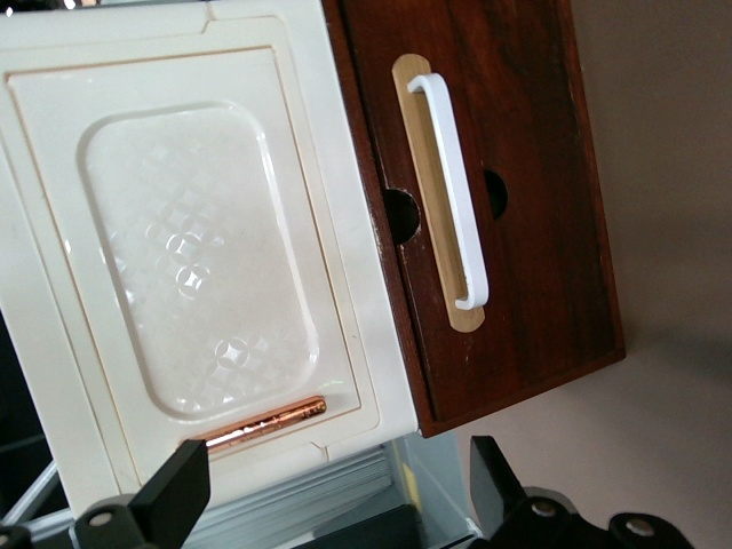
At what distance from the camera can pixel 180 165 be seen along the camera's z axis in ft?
0.949

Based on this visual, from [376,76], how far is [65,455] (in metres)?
0.321

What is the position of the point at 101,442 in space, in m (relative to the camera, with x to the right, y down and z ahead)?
(-0.169, 0.102, 0.277)

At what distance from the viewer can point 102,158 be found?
273 millimetres

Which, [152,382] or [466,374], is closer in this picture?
[152,382]

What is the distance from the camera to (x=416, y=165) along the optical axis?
321mm

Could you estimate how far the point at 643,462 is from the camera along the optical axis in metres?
0.416

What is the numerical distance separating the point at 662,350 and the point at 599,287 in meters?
0.070

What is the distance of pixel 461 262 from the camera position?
0.332 meters

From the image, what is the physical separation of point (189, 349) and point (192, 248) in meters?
0.068

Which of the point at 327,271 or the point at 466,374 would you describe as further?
the point at 466,374

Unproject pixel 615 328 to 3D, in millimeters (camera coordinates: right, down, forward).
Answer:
(222, 43, 397)

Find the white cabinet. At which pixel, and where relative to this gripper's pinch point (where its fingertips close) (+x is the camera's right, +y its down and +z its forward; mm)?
(195,253), offset (-104, -71, 132)

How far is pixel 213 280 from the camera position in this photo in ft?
0.986

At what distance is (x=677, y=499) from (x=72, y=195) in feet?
1.730

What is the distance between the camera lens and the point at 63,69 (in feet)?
0.859

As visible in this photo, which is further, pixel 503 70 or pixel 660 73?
pixel 503 70

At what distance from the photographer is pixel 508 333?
36.2cm
